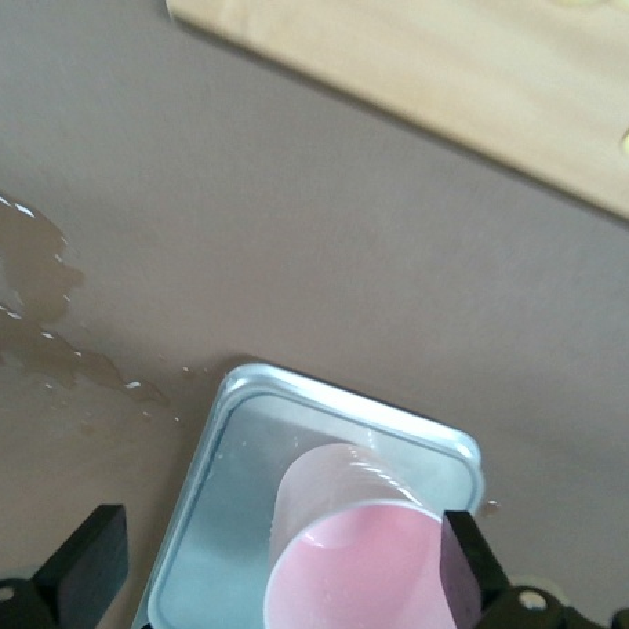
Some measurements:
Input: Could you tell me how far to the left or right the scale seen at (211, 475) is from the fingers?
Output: left 41 millimetres
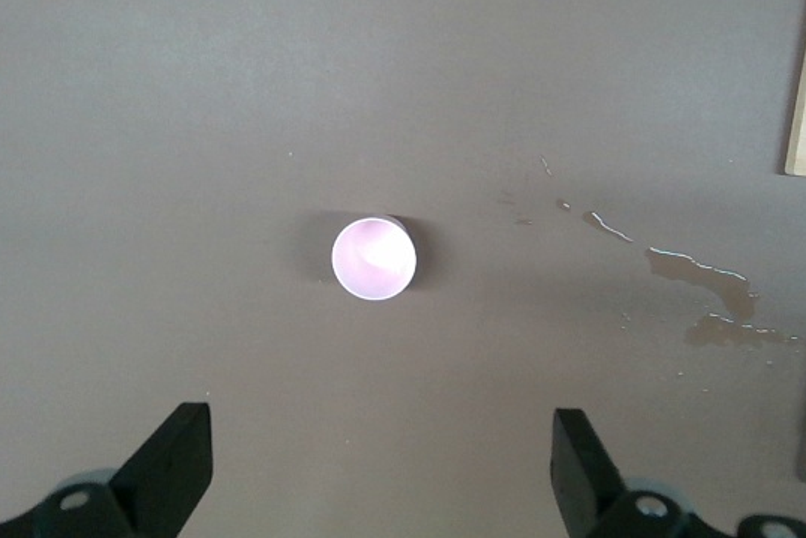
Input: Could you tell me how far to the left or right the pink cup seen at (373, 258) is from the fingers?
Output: left 37 millimetres
